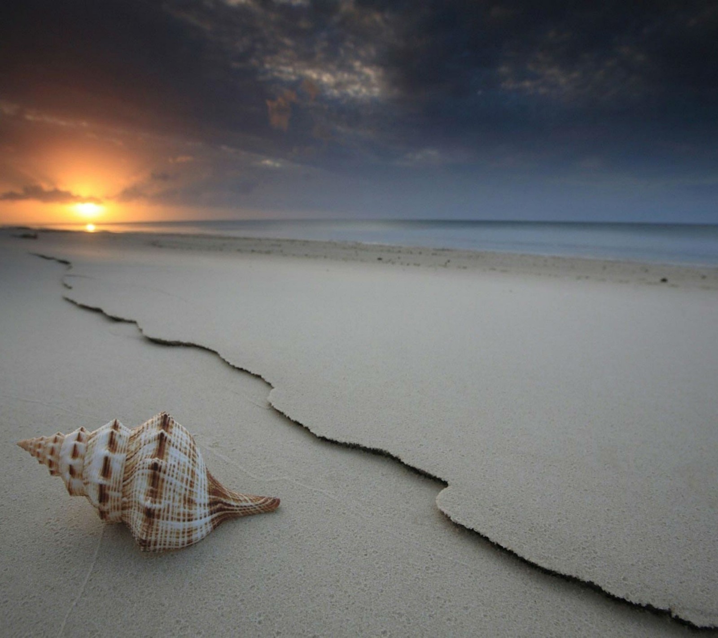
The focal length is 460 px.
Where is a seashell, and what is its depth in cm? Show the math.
Location: (146, 481)
Edge pixels: (19, 442), (269, 511)
Size in pixels = √((269 - 19)² + (511 - 442)²) = 259 px
Physical size ≈ 12.3 cm
Distance from the camera = focal length × physical size / size in pixels = 460 × 12.3 / 259 = 21.8 cm
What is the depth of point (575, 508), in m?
0.251
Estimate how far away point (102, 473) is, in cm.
21.6
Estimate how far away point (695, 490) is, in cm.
26.6
